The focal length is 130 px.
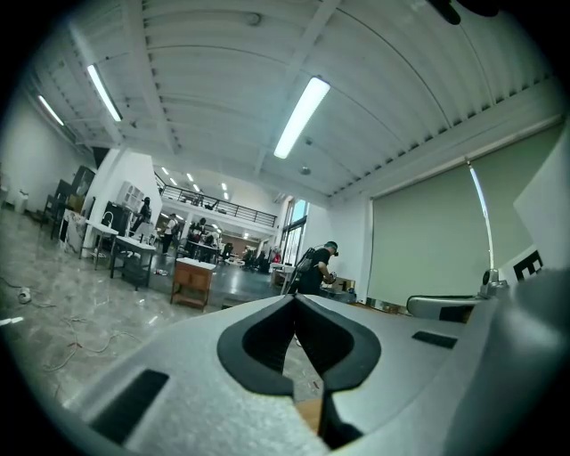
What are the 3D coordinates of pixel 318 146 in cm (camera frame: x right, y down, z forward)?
(42.1, -122.9, 182.7)

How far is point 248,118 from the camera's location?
150.4 cm

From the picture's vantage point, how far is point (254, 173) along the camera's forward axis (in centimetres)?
251.6

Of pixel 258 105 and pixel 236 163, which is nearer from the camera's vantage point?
pixel 258 105

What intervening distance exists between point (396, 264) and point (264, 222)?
4.228 meters

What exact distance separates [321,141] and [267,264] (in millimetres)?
4652

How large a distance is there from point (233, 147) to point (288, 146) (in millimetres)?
1205

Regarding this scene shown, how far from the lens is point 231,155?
7.639 ft

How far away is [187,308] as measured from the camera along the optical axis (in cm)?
163.9

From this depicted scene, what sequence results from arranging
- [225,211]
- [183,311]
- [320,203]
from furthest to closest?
[225,211] → [320,203] → [183,311]

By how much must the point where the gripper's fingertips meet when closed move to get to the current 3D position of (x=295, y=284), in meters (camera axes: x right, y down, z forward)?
(0.060, 0.746, 1.698)

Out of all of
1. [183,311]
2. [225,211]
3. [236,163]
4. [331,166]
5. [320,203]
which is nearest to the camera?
[183,311]

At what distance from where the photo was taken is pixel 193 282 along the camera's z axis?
5.779 feet

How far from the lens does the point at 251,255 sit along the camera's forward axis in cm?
520.6

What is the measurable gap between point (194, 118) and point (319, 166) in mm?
2238

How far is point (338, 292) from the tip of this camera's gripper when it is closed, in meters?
2.083

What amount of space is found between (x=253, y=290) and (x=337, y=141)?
3.330m

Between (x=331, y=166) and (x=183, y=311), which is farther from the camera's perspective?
(x=331, y=166)

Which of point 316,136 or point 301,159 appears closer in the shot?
point 316,136

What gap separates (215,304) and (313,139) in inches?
126.38

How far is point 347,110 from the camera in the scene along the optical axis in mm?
1190

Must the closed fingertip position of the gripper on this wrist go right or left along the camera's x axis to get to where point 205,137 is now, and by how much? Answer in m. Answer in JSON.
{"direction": "left", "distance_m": 1.512}

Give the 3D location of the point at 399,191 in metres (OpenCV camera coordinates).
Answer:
(1.747, -0.593, 1.774)

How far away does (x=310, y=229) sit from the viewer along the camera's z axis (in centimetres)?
385.7

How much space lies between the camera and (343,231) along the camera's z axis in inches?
102.70

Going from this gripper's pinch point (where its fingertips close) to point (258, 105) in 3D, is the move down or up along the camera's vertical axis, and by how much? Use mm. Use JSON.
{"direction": "up", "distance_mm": 1578}

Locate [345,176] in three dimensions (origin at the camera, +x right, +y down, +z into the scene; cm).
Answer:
(104.5, -97.9, 237.9)
